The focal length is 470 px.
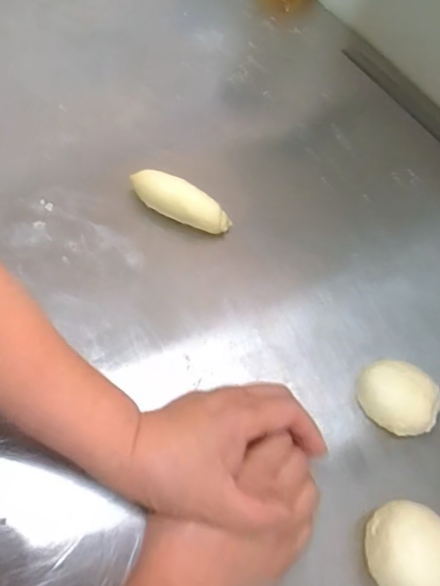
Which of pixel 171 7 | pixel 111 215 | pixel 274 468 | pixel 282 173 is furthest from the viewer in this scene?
pixel 171 7

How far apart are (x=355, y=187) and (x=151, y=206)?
9.82 inches

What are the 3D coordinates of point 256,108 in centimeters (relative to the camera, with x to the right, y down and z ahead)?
(5.0, -25.3, 61.5)

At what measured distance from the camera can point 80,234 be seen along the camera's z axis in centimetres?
46.0

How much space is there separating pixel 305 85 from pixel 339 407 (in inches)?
17.78

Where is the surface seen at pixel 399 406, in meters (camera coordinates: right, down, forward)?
(0.134, 0.081, 0.397)

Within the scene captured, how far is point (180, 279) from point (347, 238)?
190 mm

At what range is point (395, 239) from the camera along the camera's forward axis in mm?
532

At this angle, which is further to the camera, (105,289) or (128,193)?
(128,193)

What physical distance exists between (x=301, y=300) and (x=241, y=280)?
2.39 inches

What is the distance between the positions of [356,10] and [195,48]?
0.297 meters

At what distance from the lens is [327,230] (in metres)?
0.525

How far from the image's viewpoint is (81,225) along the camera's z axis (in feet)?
1.528

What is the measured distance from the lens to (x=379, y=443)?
0.426 metres

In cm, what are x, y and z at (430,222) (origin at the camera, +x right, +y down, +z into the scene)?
(23.6, -8.4, 55.4)

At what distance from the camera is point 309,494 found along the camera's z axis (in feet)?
1.138

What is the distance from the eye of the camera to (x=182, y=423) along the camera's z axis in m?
0.313

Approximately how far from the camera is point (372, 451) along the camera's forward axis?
16.58 inches

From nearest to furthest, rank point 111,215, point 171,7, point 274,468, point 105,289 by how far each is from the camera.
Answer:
point 274,468
point 105,289
point 111,215
point 171,7

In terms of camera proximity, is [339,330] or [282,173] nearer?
[339,330]

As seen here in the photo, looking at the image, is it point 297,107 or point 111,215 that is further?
point 297,107

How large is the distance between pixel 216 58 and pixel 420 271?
406 mm

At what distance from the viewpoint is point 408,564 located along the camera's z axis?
0.341m
